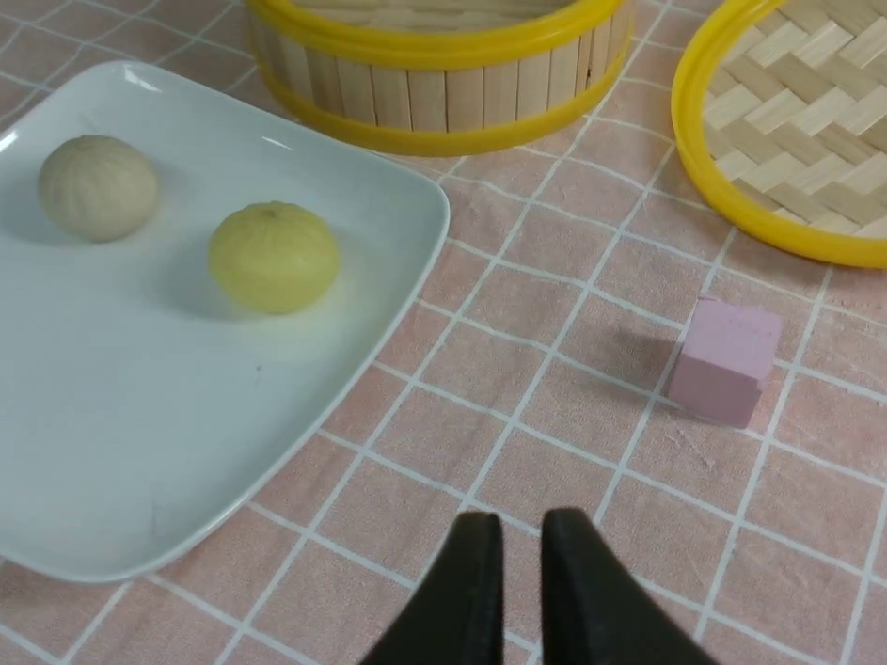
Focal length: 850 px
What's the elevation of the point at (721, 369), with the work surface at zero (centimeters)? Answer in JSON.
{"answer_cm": 3.3}
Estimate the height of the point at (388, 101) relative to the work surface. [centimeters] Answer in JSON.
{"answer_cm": 3.3}
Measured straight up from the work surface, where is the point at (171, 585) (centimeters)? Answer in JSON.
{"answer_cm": 0.0}
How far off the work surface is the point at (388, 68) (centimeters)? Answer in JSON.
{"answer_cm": 5.3}
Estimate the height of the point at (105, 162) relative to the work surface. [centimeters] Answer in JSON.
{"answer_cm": 4.6}
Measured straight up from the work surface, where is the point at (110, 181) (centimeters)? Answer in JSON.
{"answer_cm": 4.0}
